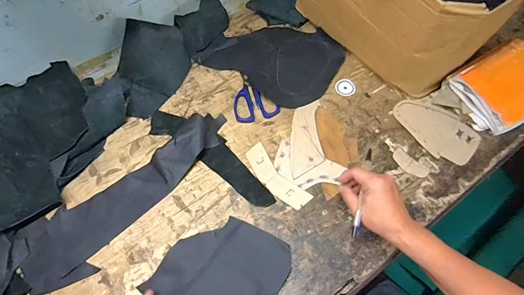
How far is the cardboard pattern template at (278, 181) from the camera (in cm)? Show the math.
Endpoints: (248, 150), (303, 206)
Actual size ≈ 13.6 cm
Size in pixels = √((303 − 248)² + (206 − 150)²) = 78 px
Focal length ≈ 310 px
Depth = focal length × actual size / size in pixels = 310 × 13.6 / 78 = 54.1 cm
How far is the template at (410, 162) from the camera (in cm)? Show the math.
Endpoints: (393, 152), (427, 176)
Actual size ≈ 7.3 cm
Size in pixels = √((427 − 393)² + (176 − 152)²) = 42 px
Depth = focal length × actual size / size in pixels = 310 × 7.3 / 42 = 53.9 cm
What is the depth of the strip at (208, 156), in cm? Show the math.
Endpoints: (151, 115), (275, 201)
Actual size ≈ 27.6 cm
Size in pixels = √((275 − 151)² + (201 − 115)²) = 151 px
Depth = focal length × actual size / size in pixels = 310 × 27.6 / 151 = 56.7 cm
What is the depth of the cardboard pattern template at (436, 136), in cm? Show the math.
Endpoints: (402, 100), (471, 158)
Actual size ≈ 16.9 cm
Size in pixels = √((471 − 402)² + (158 − 100)²) = 90 px
Depth = focal length × actual size / size in pixels = 310 × 16.9 / 90 = 58.2 cm
